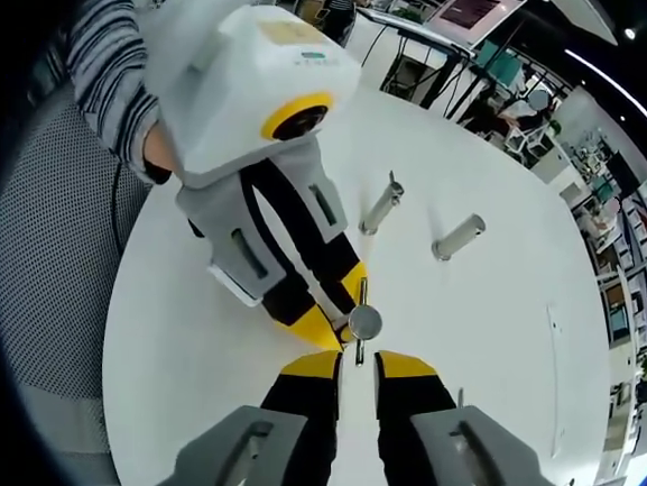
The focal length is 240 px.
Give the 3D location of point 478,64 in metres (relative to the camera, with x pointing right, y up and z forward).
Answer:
(1.031, 1.265, 1.027)

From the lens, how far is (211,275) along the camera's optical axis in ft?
0.567

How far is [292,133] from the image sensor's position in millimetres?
80

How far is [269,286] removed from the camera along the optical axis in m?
0.112

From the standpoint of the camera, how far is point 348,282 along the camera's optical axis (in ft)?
0.462

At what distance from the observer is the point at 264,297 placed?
11.3cm

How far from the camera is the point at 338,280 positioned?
0.139 metres

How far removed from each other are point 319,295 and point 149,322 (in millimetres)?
142

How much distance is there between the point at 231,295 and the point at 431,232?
0.708 ft

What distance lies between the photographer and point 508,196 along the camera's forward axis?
1.189 ft

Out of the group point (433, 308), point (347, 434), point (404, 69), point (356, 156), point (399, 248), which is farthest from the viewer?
point (404, 69)

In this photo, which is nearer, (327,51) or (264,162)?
(327,51)

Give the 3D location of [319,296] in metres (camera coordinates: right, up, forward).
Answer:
(-0.004, -0.043, 0.186)

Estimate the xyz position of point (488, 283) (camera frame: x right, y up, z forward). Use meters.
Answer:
(0.202, -0.050, 0.239)

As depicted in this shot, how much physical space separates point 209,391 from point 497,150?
0.726 meters

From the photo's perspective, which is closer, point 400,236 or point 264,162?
point 264,162

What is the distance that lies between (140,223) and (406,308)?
0.852 ft

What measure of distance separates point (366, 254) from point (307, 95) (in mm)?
169

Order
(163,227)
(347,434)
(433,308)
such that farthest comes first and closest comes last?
(433,308) → (163,227) → (347,434)

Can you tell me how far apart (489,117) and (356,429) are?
2.401 meters

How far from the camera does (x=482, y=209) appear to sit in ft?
1.010

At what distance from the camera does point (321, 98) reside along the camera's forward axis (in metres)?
0.066

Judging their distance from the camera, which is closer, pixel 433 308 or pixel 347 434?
pixel 347 434
